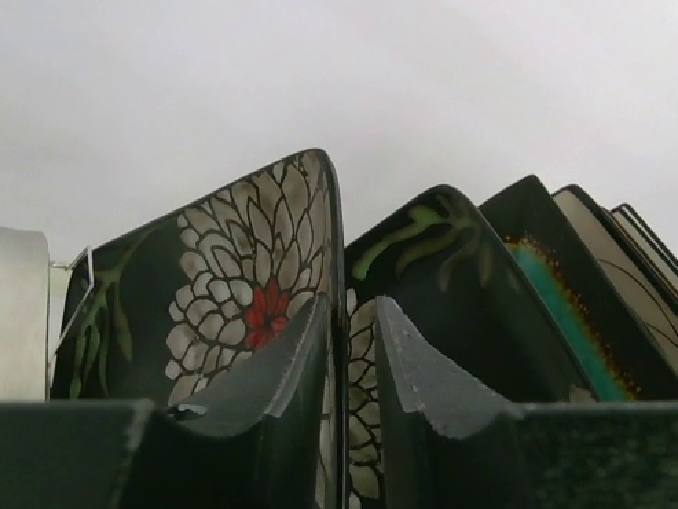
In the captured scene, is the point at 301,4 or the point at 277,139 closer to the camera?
the point at 301,4

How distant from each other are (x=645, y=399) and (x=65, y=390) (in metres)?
0.283

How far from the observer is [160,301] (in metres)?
0.231

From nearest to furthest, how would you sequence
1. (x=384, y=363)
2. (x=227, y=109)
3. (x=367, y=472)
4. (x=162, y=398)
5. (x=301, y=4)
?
(x=384, y=363) → (x=162, y=398) → (x=367, y=472) → (x=301, y=4) → (x=227, y=109)

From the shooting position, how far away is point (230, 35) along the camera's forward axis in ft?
1.214

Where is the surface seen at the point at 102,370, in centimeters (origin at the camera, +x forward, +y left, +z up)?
(26.1, 11.3, -5.5)

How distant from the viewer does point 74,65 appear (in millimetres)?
368

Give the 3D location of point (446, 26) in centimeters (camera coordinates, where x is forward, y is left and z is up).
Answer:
(38.9, -7.8, 16.7)

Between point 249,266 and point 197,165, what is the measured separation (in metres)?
0.273

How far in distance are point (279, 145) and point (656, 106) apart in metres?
0.334

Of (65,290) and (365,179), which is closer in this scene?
(65,290)

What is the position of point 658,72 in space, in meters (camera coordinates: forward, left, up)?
(0.442, -0.270, 0.154)

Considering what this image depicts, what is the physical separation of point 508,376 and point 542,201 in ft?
0.382

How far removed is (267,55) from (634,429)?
0.390 metres

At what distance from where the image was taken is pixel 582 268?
0.282m

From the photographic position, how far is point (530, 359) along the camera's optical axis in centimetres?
23.3

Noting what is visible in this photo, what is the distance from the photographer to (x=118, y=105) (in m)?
0.393

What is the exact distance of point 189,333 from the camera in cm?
21.5

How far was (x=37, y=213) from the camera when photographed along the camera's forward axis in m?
0.448

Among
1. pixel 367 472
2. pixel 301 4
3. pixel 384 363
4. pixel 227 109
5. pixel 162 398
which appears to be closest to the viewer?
pixel 384 363

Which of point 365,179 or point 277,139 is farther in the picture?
point 365,179

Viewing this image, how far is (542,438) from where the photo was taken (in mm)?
32

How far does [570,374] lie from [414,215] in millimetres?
113
